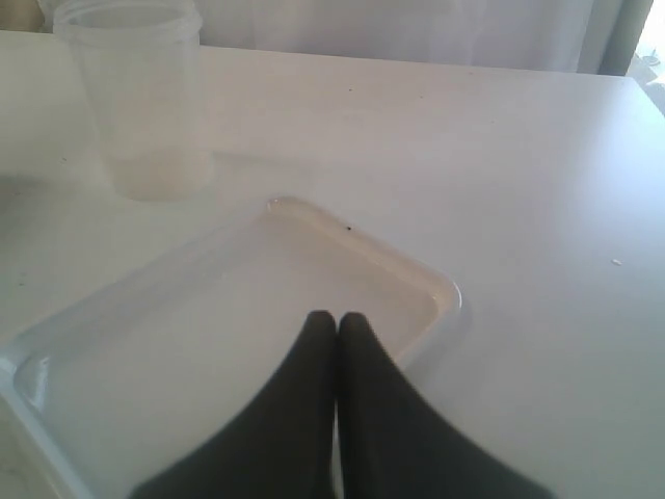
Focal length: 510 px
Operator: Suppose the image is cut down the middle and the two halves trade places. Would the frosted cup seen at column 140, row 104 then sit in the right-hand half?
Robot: yes
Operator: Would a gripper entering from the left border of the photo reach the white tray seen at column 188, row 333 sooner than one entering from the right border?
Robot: yes
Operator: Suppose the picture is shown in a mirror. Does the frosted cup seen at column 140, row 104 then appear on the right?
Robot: yes
